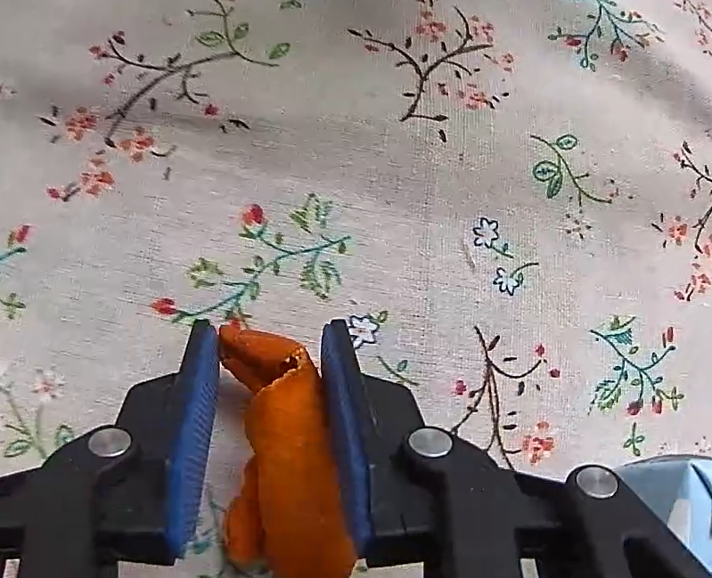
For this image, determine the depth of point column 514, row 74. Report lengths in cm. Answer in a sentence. The distance from the camera to point column 514, row 74 is 16.8 centimetres.
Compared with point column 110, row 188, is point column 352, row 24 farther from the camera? yes
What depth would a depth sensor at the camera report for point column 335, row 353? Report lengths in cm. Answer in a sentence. Point column 335, row 353 appears at a camera distance of 11.4 centimetres.
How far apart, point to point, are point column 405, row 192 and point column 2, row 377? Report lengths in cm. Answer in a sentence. Point column 2, row 377 lies at a distance from point column 405, row 192 of about 12.3 centimetres.
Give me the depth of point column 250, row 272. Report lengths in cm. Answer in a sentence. The distance between the lens and point column 250, row 272 is 14.2 centimetres.
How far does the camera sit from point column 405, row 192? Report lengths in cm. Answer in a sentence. The distance between the lens and point column 405, row 192 is 15.4 centimetres.
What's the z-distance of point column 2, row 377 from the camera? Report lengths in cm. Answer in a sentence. The camera is separated from point column 2, row 377 by 12.4 centimetres.
